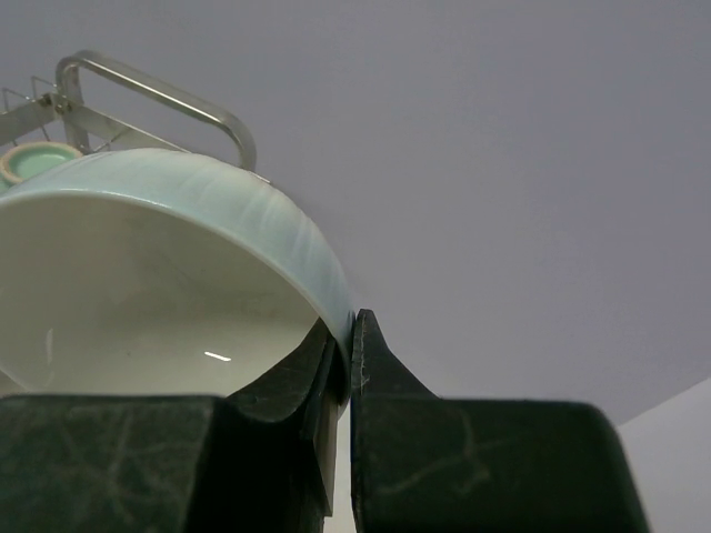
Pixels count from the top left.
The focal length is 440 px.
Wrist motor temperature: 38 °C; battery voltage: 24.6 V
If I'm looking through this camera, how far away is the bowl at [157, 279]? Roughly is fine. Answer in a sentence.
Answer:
The distance between the lens and the bowl at [157, 279] is 16 cm.
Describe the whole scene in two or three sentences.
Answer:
Two dark gripper fingers are pinching the rim of a pale, glossy bowl. Behind it is part of a metal rack with a bent tube handle, along with a small light green dish. The rest of the background is a plain greyish wall or surface.
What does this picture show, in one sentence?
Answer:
A gripper holds a pale bowl by its rim, with a metal rack partly visible behind it.
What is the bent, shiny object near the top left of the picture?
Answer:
A metal tube handle on a rack
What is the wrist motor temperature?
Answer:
38 °C
